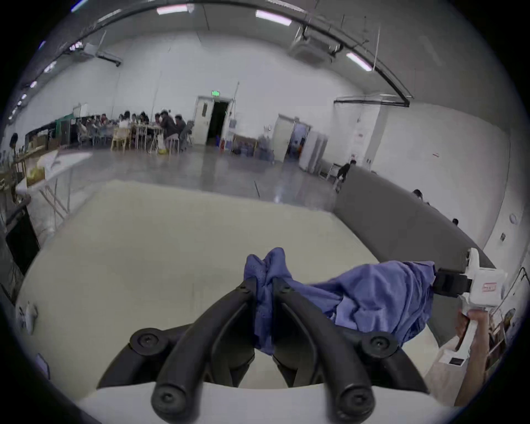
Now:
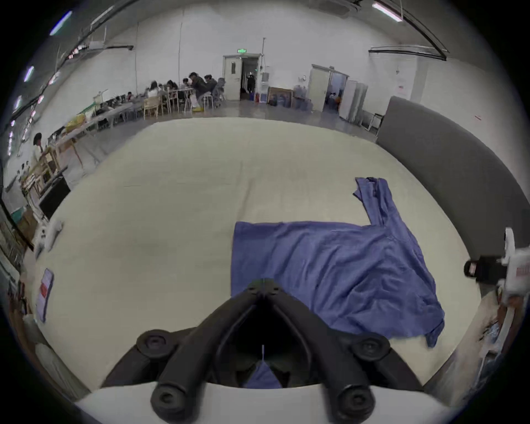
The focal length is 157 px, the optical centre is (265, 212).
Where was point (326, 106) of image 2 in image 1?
[288, 156]
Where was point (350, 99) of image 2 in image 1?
[310, 150]
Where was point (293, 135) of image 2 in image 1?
[246, 225]
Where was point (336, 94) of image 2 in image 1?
[298, 142]
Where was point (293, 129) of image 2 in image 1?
[247, 212]
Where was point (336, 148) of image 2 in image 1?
[287, 241]
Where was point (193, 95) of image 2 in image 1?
[161, 135]
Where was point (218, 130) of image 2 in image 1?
[170, 216]
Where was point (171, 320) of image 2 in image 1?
out of view
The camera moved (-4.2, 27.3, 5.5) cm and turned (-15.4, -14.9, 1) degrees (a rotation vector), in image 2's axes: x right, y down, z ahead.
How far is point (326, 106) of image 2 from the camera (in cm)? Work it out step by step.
Match in image 1: (288, 156)
Lens distortion: too large to triangulate
Depth ~ 629.7 cm
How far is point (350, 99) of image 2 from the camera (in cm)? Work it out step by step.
Match in image 1: (310, 150)
Lens distortion: too large to triangulate
Depth ~ 471.3 cm
